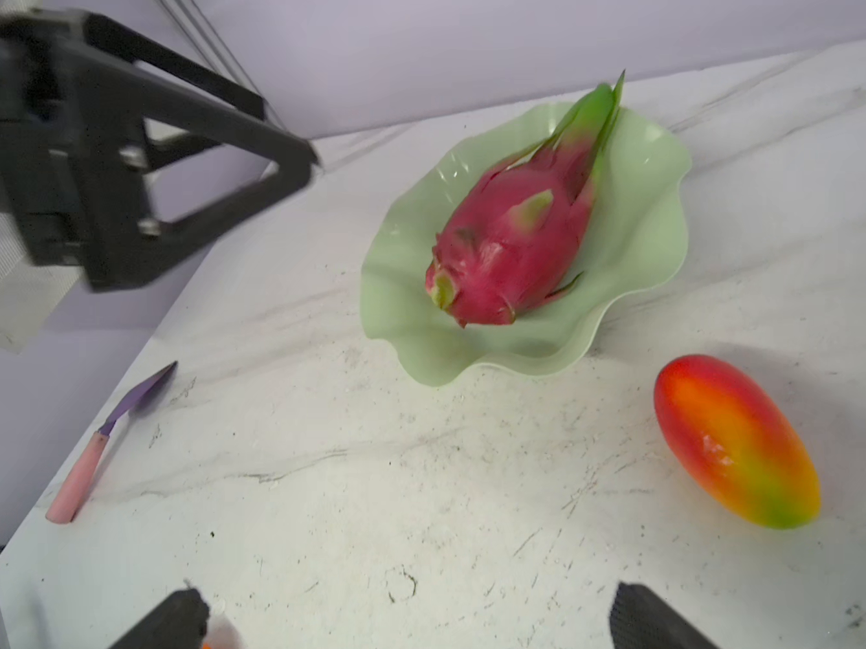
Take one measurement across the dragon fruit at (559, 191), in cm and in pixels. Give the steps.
Actual span ≈ 16.5 cm
Edges: (456, 320), (616, 120)
Span in pixels = √((616 − 456)² + (320 − 120)²) = 256 px
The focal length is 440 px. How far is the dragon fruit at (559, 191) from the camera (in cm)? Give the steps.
Distance = focal length × actual span / span in pixels = 440 × 16.5 / 256 = 28.4 cm
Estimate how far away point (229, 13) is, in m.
0.618
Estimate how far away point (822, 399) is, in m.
0.217
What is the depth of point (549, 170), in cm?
27.8
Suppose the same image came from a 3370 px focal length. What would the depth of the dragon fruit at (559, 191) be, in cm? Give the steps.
Distance = focal length × actual span / span in pixels = 3370 × 16.5 / 256 = 217.2 cm
